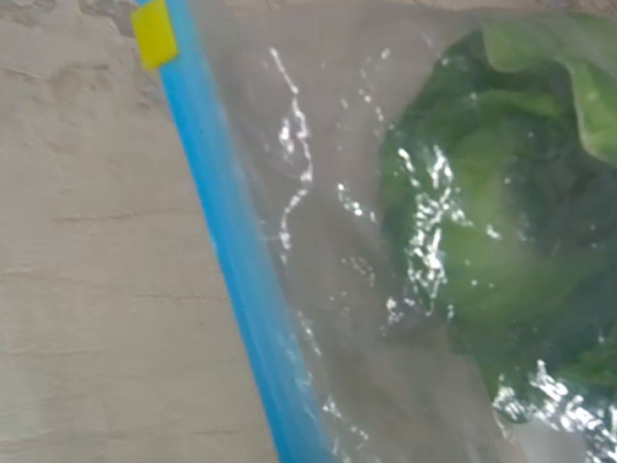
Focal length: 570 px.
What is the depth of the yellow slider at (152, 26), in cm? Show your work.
True size ≈ 1.4 cm
Opposite edges: (146, 2), (162, 65)
Size in the image = √((162 − 146)² + (65 − 2)²) = 65 px
Depth = focal length × true size ÷ size in the image = 570 × 1.4 ÷ 65 = 12.3 cm
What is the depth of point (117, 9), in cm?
20.1
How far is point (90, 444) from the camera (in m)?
0.168
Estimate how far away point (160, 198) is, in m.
0.192
